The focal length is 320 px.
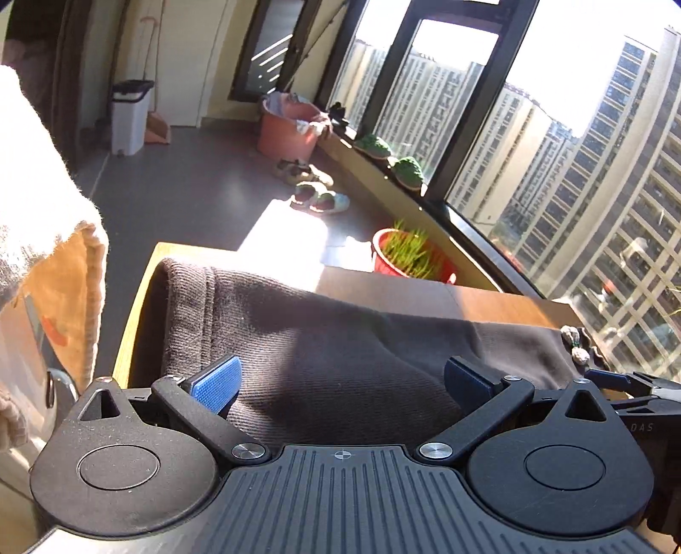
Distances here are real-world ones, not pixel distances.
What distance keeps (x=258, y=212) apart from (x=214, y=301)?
117.0 centimetres

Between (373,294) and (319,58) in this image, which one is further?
(319,58)

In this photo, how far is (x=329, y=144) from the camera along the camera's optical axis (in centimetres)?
181.0

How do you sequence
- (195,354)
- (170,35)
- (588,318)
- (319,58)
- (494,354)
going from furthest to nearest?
(319,58) > (170,35) > (588,318) > (494,354) > (195,354)

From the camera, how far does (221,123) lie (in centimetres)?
187.5

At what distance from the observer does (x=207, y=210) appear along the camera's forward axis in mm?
1170

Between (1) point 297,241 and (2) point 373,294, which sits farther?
(1) point 297,241

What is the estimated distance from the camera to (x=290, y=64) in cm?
180.0

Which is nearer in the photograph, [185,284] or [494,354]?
[185,284]

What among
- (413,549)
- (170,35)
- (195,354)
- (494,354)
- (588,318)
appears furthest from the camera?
(170,35)

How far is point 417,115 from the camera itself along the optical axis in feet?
4.680

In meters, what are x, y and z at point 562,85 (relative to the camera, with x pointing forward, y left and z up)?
(0.802, -0.829, 0.733)

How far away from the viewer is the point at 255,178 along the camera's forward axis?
4.789ft

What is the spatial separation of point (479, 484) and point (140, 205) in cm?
133.6

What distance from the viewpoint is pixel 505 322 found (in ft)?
1.001

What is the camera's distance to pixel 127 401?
0.230 feet

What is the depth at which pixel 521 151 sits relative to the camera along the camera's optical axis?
3.361ft

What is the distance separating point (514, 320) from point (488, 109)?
3.708 ft

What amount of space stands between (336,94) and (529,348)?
7.262ft

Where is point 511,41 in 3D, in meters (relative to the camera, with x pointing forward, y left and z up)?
(0.856, -0.677, 0.957)

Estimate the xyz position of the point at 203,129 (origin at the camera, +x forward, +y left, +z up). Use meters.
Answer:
(1.776, 0.905, 0.994)

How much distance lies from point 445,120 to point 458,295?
1287mm

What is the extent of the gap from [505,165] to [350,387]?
124.6 centimetres
